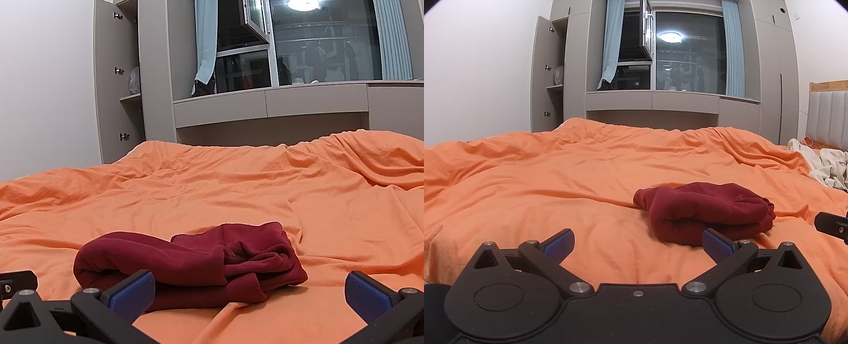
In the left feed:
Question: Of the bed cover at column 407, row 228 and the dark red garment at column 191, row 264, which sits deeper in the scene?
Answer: the bed cover

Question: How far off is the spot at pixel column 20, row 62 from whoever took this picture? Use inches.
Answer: 61.1 in

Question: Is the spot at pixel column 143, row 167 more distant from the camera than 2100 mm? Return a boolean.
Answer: false

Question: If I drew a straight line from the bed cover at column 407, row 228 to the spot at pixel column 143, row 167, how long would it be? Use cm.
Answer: 117.5 cm

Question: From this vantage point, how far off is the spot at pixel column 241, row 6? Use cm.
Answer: 198.1 cm

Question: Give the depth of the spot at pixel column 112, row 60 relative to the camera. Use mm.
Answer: 2324 mm

